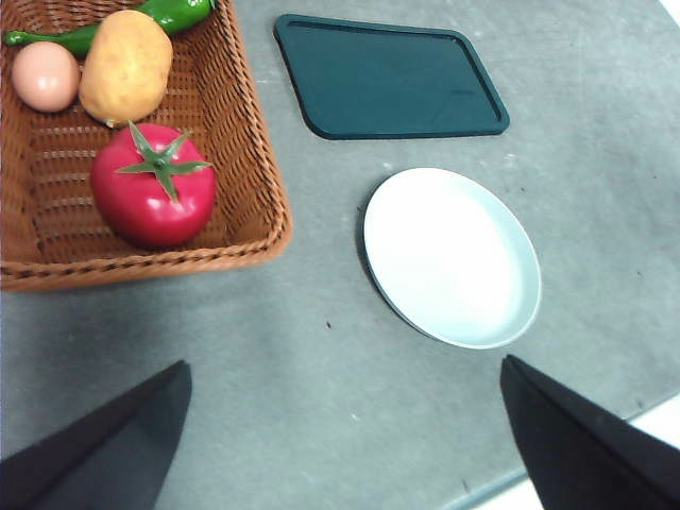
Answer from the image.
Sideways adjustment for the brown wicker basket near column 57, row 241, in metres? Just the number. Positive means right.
-0.202

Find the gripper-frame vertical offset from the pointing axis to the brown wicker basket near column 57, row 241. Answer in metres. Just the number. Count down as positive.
0.038

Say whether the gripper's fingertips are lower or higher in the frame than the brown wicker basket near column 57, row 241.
lower

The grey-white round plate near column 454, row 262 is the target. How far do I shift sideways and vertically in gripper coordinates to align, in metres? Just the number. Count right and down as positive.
0.101, 0.099

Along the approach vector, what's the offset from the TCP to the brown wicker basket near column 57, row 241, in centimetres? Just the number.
21.3

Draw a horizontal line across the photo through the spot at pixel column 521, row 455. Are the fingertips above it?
yes

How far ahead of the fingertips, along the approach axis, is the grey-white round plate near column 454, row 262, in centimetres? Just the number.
32.9

